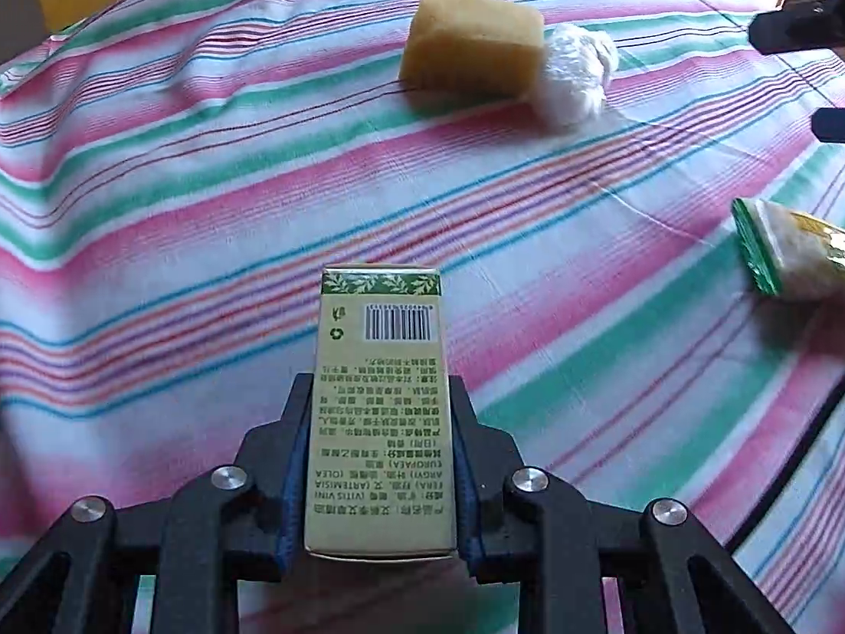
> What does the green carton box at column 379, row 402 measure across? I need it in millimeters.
28 mm
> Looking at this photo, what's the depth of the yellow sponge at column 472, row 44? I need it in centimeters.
20.0 cm
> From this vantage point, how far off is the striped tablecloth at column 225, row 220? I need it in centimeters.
16.7 cm
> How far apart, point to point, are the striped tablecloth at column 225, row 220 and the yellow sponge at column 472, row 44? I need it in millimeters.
137 mm
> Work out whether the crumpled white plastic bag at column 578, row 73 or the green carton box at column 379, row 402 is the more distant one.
The crumpled white plastic bag
